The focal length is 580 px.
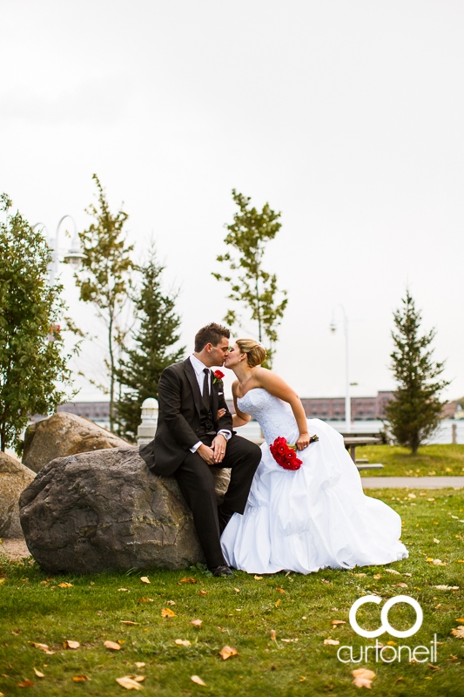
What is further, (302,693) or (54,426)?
(54,426)

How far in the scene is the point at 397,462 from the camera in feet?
59.8

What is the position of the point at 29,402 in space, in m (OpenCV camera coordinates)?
(-3.18, 0.85, 9.16)

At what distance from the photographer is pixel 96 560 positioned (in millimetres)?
5355

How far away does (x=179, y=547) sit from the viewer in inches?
208

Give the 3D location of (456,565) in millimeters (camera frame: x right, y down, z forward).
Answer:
(2113, 2043, 5500)

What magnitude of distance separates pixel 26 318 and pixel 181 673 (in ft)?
23.5

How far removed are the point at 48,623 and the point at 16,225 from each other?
7.11m

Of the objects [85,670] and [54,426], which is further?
[54,426]

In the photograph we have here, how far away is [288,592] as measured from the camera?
4691 mm

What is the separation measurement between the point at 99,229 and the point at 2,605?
15.2m

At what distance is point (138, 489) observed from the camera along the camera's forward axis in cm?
535

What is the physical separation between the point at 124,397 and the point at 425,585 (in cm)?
1525

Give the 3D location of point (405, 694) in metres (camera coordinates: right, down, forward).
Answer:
(0.87, 1.74, 2.95)

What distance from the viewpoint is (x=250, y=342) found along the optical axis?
6.08m

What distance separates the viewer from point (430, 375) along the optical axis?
19.7 m

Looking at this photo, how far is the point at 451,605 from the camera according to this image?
14.1 ft

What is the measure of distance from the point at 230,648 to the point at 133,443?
1498cm

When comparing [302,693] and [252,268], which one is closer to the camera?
[302,693]

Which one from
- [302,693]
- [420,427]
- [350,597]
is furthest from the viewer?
[420,427]

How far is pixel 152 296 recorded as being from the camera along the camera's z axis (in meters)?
19.2

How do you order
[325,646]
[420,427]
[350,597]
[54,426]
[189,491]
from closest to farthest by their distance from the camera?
1. [325,646]
2. [350,597]
3. [189,491]
4. [54,426]
5. [420,427]

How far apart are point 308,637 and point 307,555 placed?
176 cm
